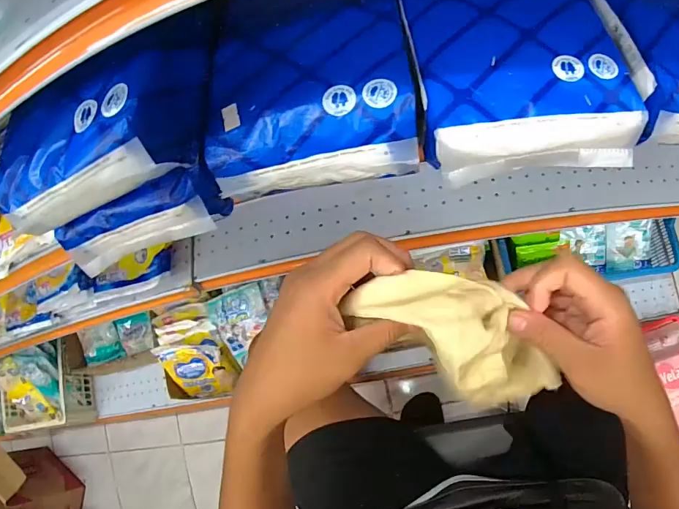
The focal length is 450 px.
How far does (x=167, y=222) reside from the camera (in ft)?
1.16

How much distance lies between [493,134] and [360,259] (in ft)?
0.40

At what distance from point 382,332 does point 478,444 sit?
38.9 centimetres

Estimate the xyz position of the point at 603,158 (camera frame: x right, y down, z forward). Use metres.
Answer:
(0.197, -0.082, 0.297)

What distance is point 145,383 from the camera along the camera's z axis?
990 mm

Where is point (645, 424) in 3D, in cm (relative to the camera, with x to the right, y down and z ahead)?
(20.3, 11.2, 23.4)

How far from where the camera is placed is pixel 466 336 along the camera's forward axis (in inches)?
9.94

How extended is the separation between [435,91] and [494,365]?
0.628 feet

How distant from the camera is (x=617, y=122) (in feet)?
0.88

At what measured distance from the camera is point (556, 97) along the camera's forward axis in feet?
0.91

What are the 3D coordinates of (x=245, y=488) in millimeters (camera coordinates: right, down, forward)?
(-74, 159, 281)

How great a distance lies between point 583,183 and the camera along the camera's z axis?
0.59m

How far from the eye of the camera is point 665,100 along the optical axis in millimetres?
254

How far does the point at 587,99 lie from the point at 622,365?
0.19m

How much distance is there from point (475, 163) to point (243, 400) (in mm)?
224

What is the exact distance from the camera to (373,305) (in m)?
0.28

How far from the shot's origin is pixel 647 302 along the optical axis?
2.579ft
